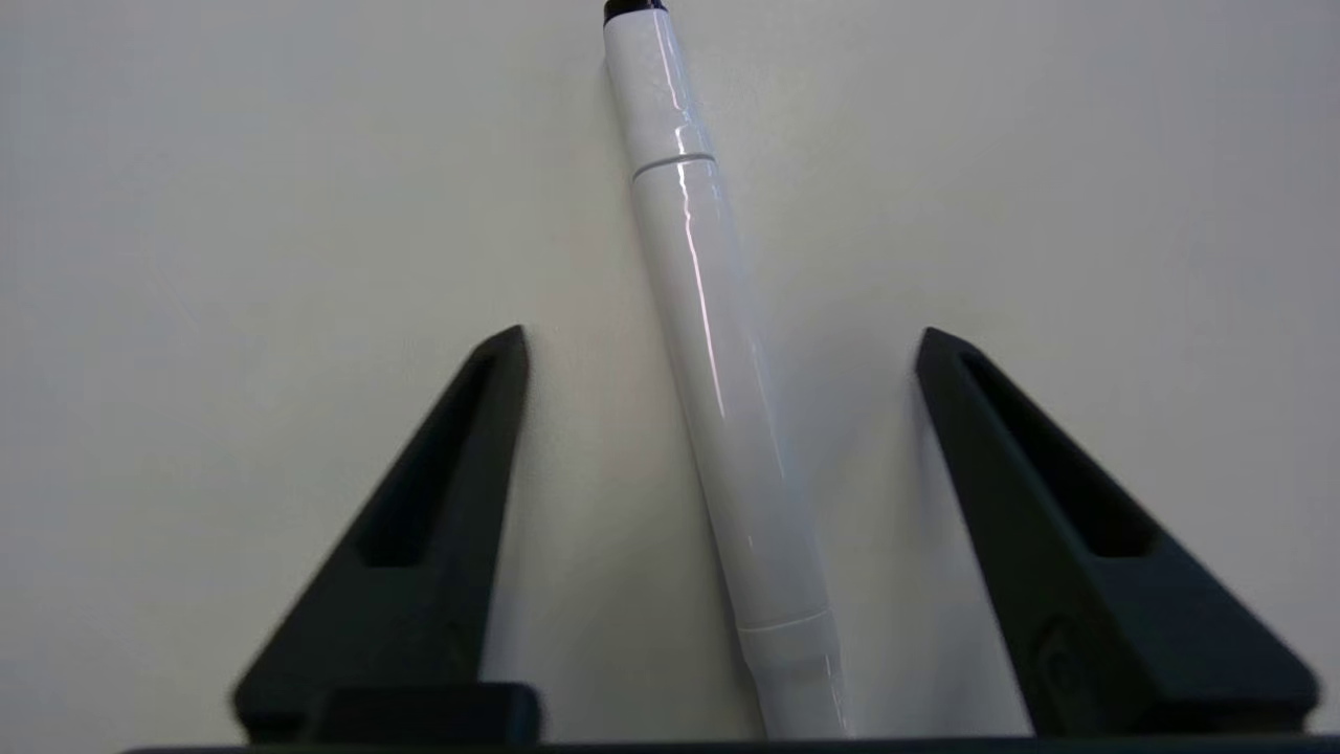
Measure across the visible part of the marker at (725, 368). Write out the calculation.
Physical size ≈ 1.6 cm
Endpoints: (675, 381), (765, 359)
Apparent size = √((765 - 675)² + (381 - 359)²) = 93 px
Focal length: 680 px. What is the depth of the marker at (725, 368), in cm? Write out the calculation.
Depth = focal length × physical size / apparent size = 680 × 1.6 / 93 = 11.7 cm
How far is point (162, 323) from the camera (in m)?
0.125
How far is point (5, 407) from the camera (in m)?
0.122
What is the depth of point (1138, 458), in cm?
12.4
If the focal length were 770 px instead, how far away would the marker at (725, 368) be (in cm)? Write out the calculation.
Depth = focal length × physical size / apparent size = 770 × 1.6 / 93 = 13.2 cm
